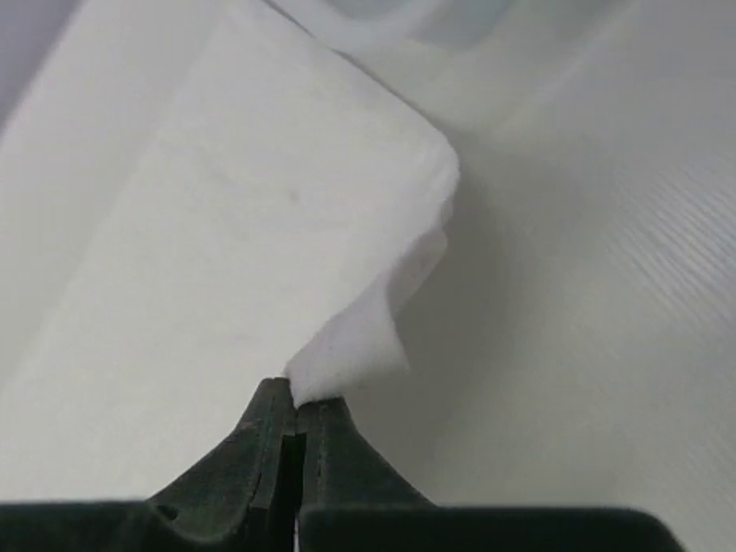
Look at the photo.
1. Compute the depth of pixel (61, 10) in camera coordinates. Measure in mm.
505mm
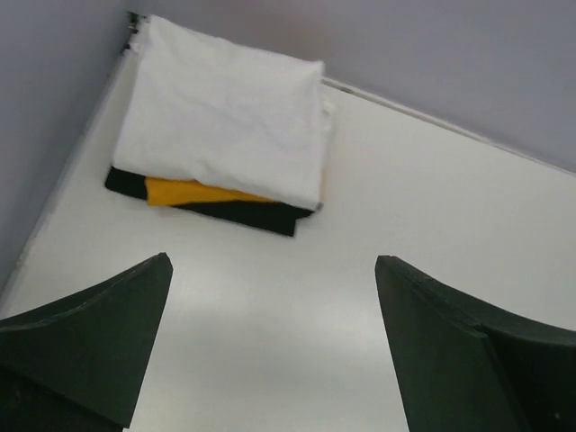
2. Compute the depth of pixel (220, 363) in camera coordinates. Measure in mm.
427mm
